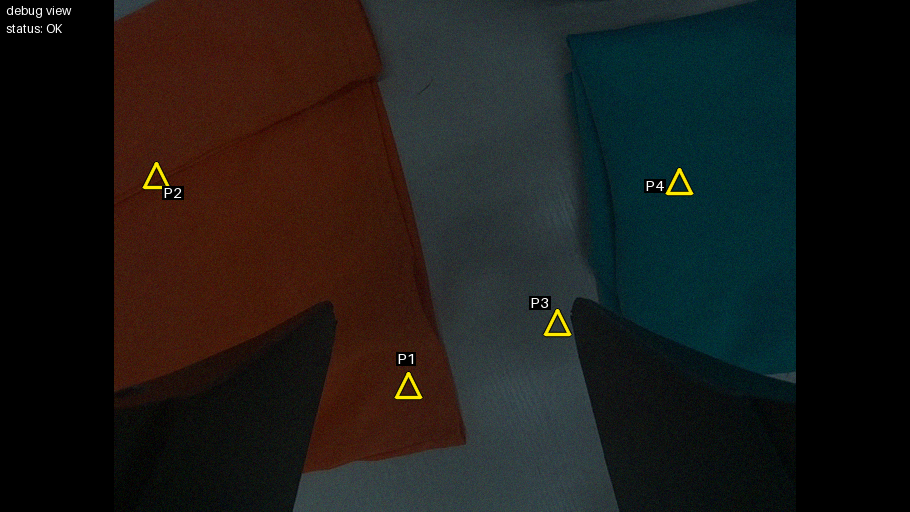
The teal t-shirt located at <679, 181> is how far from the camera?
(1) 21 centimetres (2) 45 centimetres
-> (1) 21 centimetres
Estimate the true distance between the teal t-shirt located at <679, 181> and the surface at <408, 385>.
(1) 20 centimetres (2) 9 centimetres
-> (1) 20 centimetres
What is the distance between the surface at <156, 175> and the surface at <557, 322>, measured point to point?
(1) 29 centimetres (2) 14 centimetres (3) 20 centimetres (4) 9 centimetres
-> (1) 29 centimetres
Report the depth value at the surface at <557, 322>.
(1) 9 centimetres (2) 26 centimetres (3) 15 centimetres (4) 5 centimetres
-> (2) 26 centimetres
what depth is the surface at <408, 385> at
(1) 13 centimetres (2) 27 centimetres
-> (2) 27 centimetres
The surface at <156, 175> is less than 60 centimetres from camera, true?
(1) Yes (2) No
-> (1) Yes
